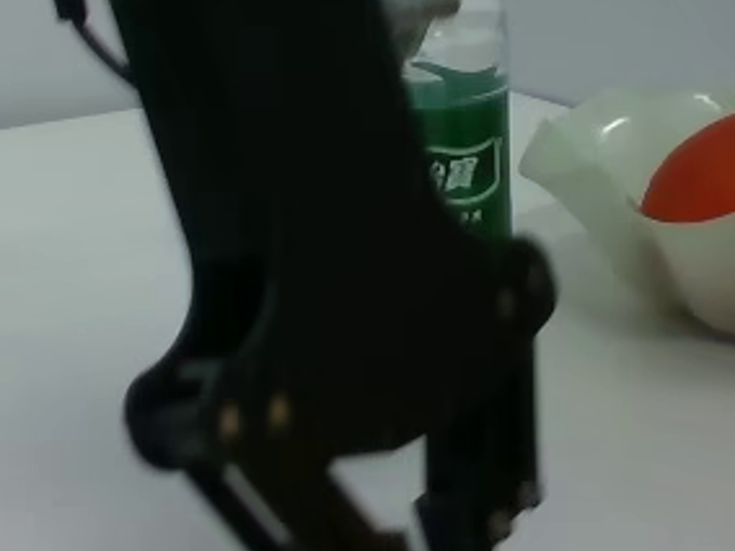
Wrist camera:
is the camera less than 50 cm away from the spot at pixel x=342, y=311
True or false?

true

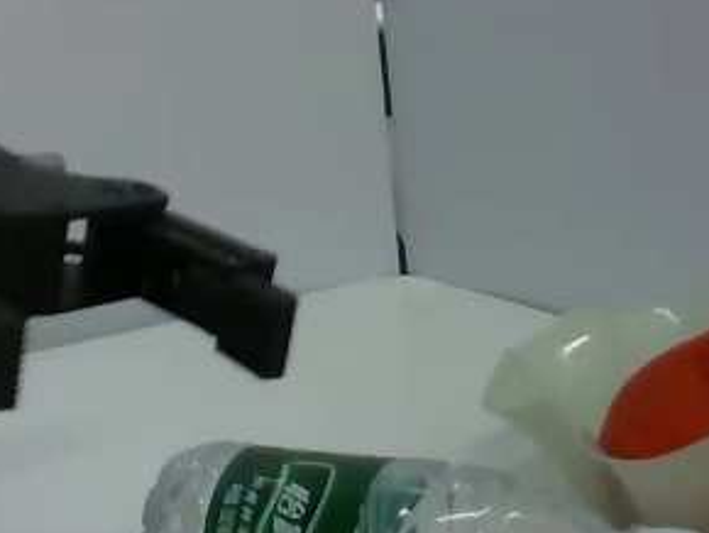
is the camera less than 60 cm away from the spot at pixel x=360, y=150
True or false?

false

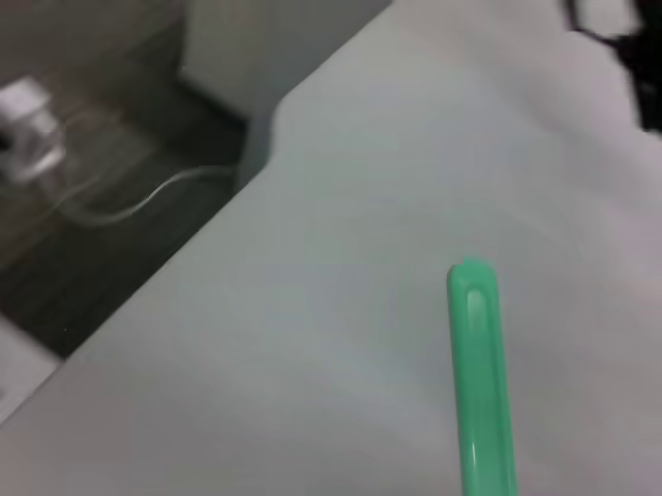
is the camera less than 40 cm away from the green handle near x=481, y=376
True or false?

true

